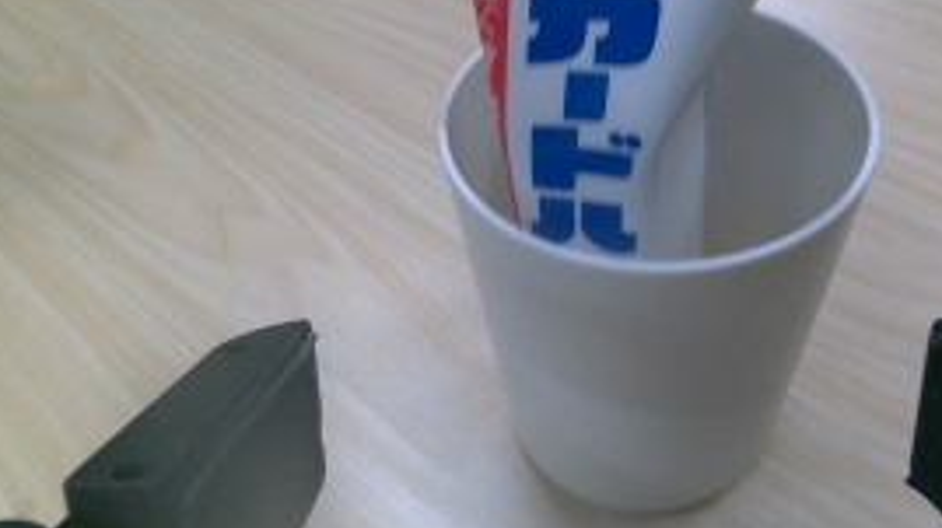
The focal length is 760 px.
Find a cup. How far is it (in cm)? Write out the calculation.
Location: (646, 347)
Edges: (481, 297), (841, 243)
Apparent size = sqrt((841 - 481)^2 + (297 - 243)^2) = 364 px
Physical size: about 6.4 cm
Distance = focal length * physical size / apparent size = 760 * 6.4 / 364 = 13.4 cm
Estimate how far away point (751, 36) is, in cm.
14.9
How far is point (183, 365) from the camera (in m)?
0.230
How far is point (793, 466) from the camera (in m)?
0.195
